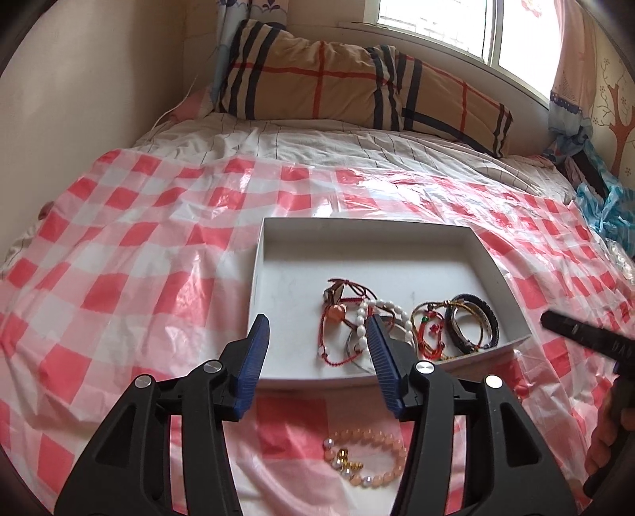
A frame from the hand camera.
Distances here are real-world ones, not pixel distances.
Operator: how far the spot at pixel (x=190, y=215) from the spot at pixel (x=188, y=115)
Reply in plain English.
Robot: Just about 58.2 cm.
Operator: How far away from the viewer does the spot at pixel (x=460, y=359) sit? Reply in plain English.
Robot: Depth: 16.7 cm.
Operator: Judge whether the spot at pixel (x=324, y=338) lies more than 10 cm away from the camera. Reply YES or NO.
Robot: YES
